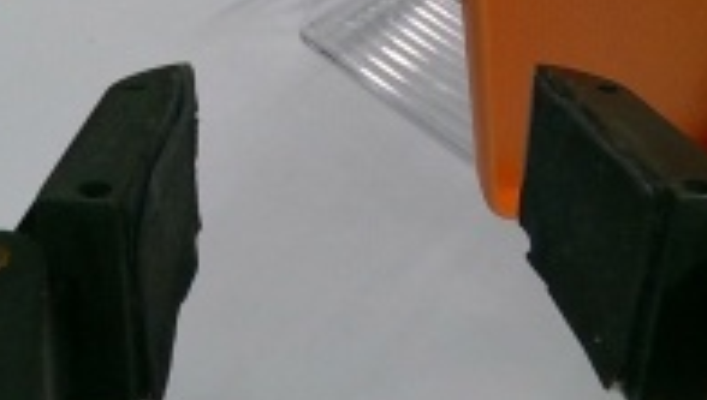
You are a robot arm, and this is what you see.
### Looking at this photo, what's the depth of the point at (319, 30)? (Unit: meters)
0.393 meters

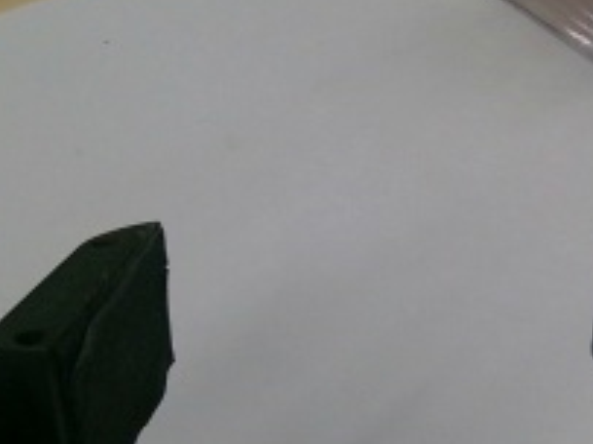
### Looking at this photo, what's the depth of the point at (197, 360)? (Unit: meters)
0.215 meters

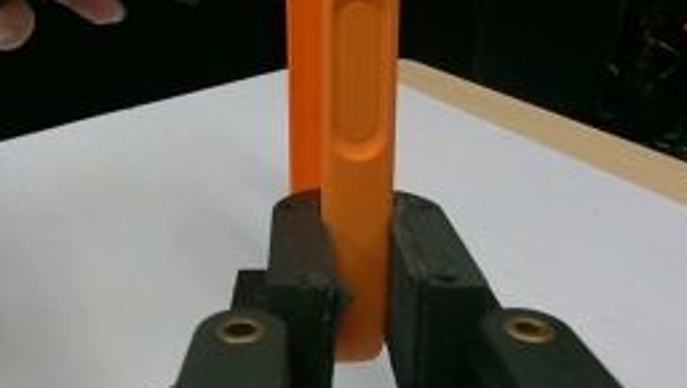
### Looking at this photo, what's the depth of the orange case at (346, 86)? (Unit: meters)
0.090 meters

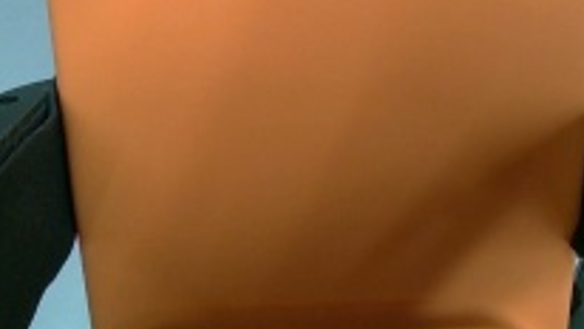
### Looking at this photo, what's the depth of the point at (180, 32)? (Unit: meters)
0.076 meters

